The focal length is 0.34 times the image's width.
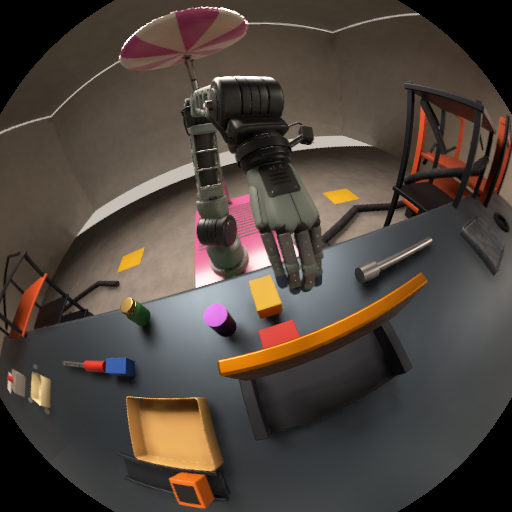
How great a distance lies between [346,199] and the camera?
211.4cm

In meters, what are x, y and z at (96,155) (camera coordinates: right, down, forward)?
(-5.440, -3.428, 3.521)

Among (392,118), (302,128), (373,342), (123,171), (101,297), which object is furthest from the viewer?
(123,171)

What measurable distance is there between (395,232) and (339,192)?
2.03m

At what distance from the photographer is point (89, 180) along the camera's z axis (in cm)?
395.1

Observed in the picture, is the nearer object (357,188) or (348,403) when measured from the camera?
(348,403)

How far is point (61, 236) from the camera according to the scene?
296.7 cm

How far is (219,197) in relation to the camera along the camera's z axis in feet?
1.99

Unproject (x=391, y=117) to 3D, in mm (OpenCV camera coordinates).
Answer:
(3885, -3971, 2831)

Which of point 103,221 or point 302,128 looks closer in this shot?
point 302,128

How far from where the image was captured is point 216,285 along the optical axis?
51.8 cm

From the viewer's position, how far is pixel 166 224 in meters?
2.46

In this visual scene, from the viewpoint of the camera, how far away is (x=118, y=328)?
450 millimetres

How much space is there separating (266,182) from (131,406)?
567 mm

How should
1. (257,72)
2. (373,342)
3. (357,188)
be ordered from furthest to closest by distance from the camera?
(257,72) → (357,188) → (373,342)

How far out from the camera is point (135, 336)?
0.43 meters

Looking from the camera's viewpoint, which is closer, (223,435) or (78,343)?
(223,435)

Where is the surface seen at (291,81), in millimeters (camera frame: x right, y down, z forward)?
(1156, -5681, 3637)

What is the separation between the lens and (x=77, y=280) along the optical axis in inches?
80.16

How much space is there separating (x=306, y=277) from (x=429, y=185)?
202.9cm

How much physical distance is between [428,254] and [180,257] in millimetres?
2085

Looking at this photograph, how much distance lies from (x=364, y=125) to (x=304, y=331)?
686.3 cm

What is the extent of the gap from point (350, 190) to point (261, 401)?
109.39 inches
